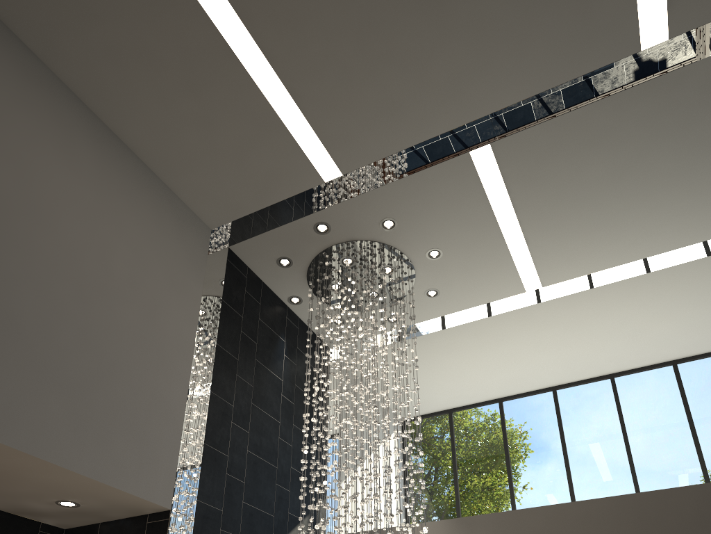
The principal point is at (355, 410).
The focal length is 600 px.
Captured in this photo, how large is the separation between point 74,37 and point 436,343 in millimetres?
5417

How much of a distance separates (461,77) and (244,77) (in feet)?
5.89

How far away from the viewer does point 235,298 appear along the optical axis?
21.8 feet

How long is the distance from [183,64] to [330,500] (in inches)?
195

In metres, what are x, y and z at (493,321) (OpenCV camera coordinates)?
(1.84, -1.19, 8.00)

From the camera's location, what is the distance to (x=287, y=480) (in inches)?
269

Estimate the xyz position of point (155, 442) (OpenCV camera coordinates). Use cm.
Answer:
(-169, 27, 507)

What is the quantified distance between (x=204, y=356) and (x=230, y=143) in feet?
6.53

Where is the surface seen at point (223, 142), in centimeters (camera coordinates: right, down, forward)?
(-121, -247, 550)

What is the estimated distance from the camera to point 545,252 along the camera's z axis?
681cm

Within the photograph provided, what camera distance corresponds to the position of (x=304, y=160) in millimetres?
5680

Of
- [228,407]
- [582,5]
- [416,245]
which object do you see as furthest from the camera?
[416,245]

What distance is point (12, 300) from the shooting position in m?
4.12

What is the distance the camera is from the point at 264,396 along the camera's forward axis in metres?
6.76

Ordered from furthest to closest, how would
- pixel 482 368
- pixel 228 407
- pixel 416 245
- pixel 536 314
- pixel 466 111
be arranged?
pixel 482 368
pixel 536 314
pixel 416 245
pixel 228 407
pixel 466 111

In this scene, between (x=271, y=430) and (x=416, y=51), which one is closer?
(x=416, y=51)

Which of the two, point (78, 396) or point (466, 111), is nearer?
point (78, 396)

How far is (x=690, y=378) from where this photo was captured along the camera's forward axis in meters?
8.67

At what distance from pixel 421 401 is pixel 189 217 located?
202 inches

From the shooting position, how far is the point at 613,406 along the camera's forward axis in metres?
9.03

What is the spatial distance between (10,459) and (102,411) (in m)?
0.75

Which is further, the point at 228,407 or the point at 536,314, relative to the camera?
the point at 536,314

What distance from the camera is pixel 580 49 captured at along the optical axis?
15.5 feet
